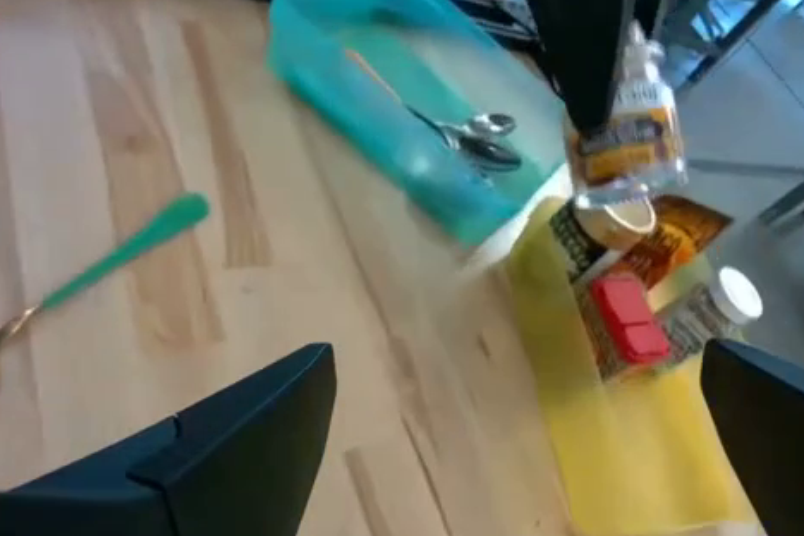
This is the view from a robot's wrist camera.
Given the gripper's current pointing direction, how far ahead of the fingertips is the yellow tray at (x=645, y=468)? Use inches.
10.1 inches
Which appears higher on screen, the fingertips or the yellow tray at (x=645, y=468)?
the fingertips
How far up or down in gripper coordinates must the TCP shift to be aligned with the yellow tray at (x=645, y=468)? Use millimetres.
232 millimetres down
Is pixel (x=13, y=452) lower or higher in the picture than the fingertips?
lower
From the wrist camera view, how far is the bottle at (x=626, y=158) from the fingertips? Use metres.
0.108 metres
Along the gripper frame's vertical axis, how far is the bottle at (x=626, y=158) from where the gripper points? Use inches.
1.0 inches up
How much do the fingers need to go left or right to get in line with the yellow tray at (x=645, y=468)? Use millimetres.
113 millimetres to the right
